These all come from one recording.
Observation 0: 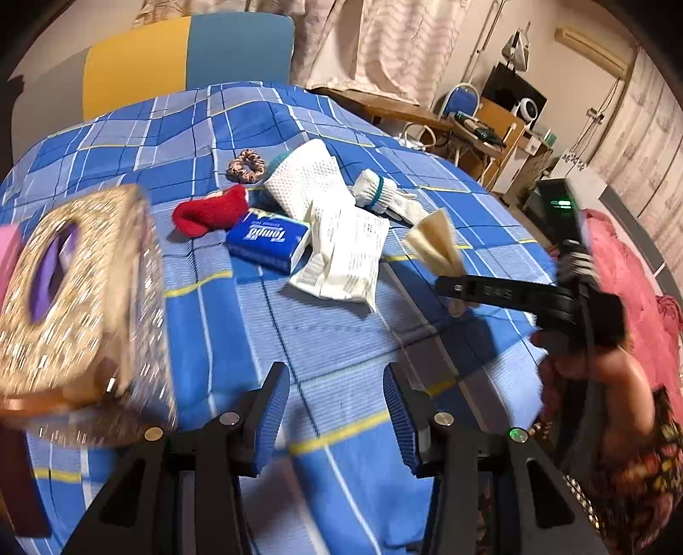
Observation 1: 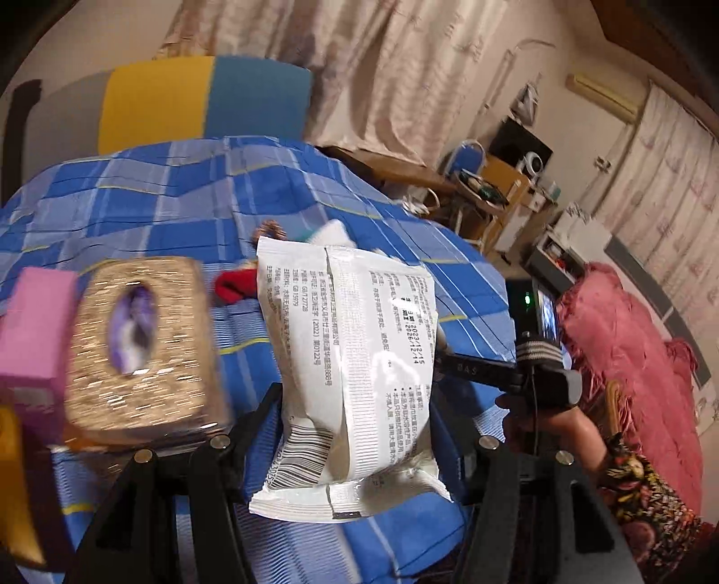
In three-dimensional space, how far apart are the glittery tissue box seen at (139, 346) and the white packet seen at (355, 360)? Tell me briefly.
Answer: My estimate is 0.144 m.
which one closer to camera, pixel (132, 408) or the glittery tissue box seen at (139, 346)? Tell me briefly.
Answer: Pixel (132, 408) is closer to the camera.
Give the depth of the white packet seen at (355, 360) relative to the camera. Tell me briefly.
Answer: That's 0.098 m.
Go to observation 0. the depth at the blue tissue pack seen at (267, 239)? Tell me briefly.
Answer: Maybe 0.240 m.
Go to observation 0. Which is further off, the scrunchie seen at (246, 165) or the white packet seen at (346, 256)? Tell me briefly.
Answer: The scrunchie is further.
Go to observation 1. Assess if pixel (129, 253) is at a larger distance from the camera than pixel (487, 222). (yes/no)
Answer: no
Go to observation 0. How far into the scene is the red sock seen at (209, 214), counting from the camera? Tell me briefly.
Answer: Close to 0.243 m.
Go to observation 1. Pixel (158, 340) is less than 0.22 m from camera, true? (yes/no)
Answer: yes
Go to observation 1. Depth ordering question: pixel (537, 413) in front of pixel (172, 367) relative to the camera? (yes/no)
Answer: no
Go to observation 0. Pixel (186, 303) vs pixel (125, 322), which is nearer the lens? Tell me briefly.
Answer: I'd say pixel (125, 322).
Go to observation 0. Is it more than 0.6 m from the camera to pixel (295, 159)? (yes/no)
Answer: no
